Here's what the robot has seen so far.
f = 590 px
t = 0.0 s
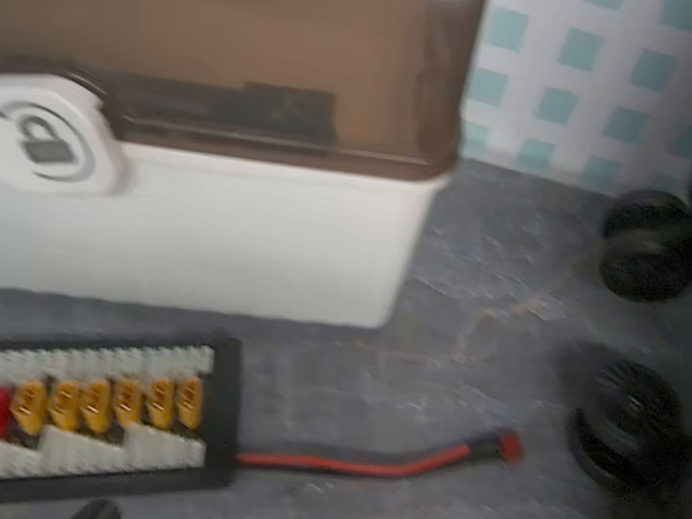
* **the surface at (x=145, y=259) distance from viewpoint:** 0.304 m.
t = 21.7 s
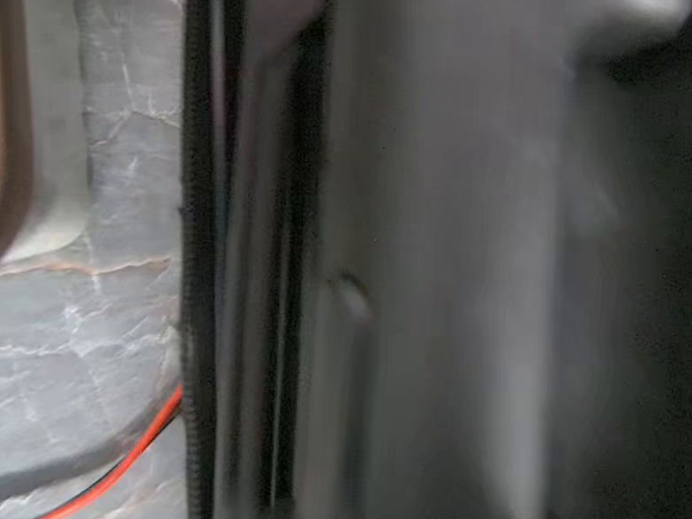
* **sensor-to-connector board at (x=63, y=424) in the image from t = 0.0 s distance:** 0.287 m.
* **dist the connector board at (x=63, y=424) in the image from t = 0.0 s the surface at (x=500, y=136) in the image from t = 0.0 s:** 0.370 m.
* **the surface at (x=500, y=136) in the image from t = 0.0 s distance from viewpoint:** 0.491 m.
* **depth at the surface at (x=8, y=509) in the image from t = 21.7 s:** 0.228 m.
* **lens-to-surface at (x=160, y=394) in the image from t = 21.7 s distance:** 0.239 m.
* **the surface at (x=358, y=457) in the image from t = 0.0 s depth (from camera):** 0.314 m.
